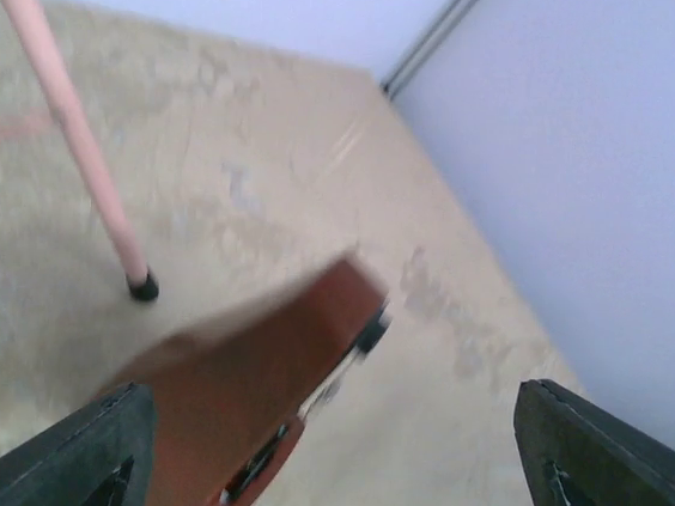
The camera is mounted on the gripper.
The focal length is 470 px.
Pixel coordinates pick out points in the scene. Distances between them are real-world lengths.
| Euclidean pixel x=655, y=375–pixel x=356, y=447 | 47.4 cm. |
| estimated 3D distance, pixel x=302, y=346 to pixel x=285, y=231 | 30.4 cm. |
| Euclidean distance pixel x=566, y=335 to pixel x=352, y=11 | 56.7 cm. |
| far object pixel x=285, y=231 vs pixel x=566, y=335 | Pixel x=566, y=335. |
